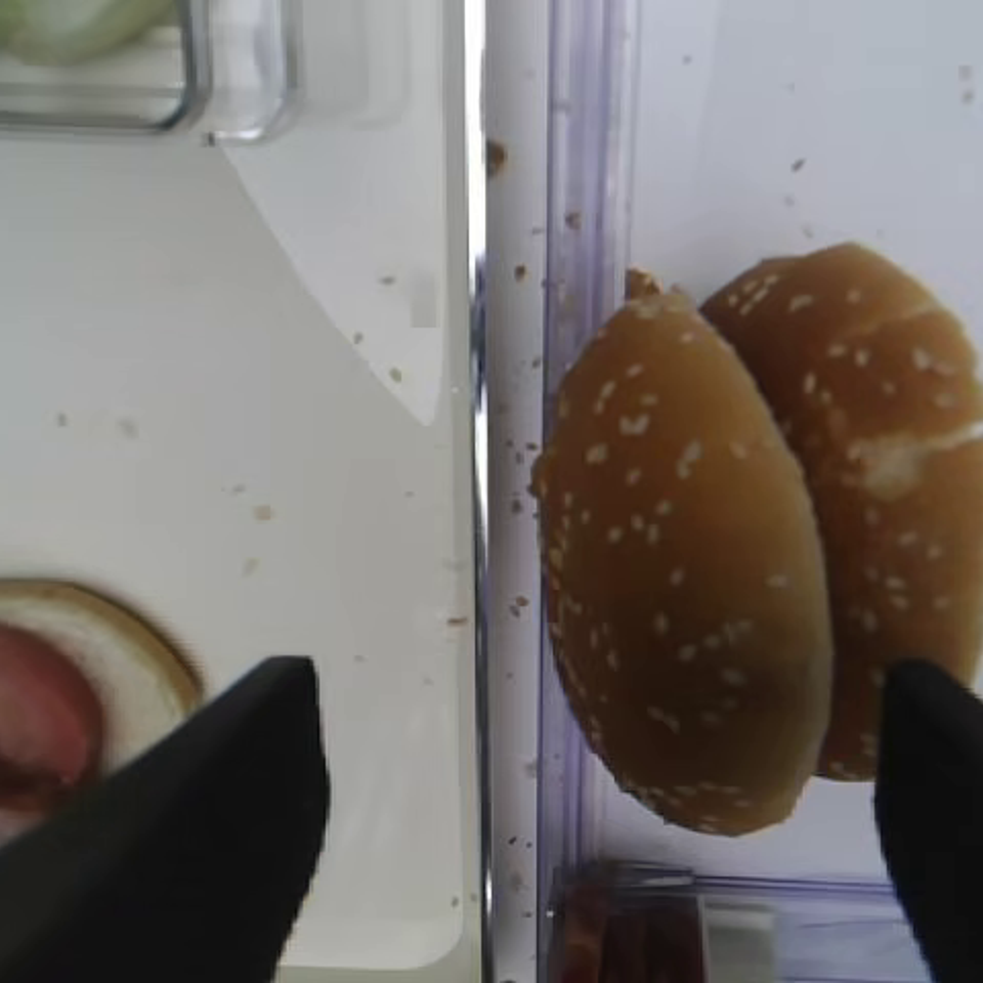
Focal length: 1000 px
The bun halves at (781,533), left or right of the fingertips, and how much? Give it in millimeters. Use signs: + is left. -23
The bun halves at (781,533): does the gripper go up or down in its camera picture to point straight at it? up
Determine the axial distance between the fingertips and the bun halves at (781,533). Give it in millimeters. 19
